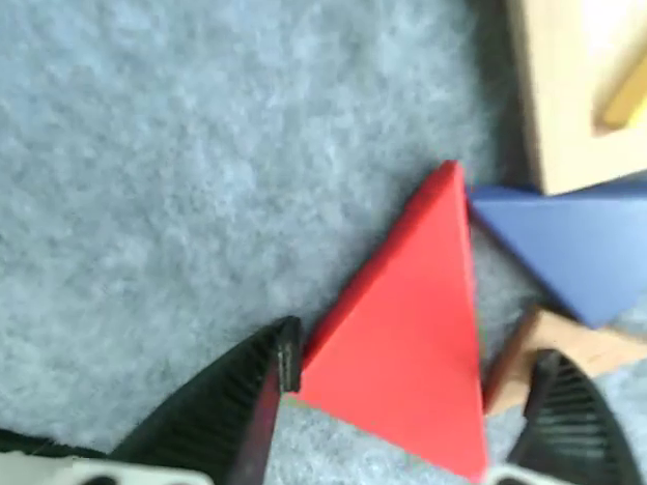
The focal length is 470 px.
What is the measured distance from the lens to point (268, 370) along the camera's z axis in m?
0.103

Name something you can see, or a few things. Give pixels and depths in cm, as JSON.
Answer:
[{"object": "flat red triangle", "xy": [404, 347], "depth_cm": 11.9}, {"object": "dark blue triangle", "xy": [570, 244], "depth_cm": 10.7}]

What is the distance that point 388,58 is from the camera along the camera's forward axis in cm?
9.5

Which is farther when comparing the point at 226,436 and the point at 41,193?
the point at 41,193

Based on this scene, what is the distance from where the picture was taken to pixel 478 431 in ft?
0.436

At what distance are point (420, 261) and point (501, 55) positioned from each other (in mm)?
46

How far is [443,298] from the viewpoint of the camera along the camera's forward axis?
11.1 centimetres

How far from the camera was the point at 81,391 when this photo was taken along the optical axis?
0.141 m

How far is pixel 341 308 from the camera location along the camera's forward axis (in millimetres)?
119

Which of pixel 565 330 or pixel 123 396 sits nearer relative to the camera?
pixel 565 330

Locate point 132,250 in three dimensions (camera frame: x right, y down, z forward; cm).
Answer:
(-4.8, 0.2, 11.8)

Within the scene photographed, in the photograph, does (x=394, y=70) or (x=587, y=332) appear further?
(x=587, y=332)

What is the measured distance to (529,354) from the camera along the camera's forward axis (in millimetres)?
123

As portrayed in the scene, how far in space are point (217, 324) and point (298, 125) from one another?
59mm

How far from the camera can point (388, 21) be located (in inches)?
3.63

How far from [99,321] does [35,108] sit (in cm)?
5.7

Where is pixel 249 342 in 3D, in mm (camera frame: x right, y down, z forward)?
(-17, 23, 109)

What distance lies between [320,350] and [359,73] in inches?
2.69
